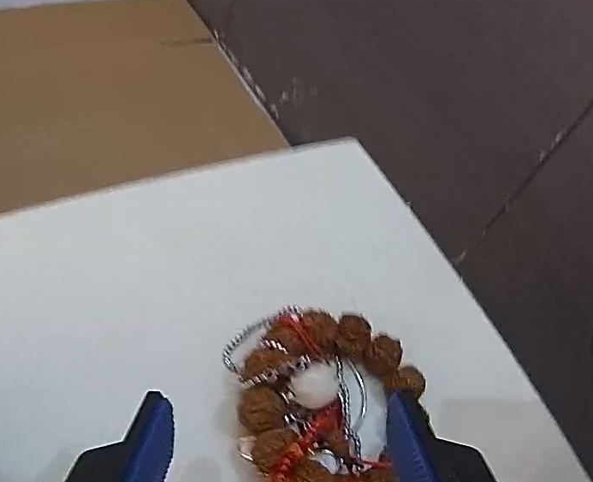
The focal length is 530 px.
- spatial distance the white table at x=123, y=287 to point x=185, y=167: 70.4 cm
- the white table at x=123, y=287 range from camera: 22.9 cm
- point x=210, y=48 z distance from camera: 116.0 cm
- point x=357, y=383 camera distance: 23.9 cm
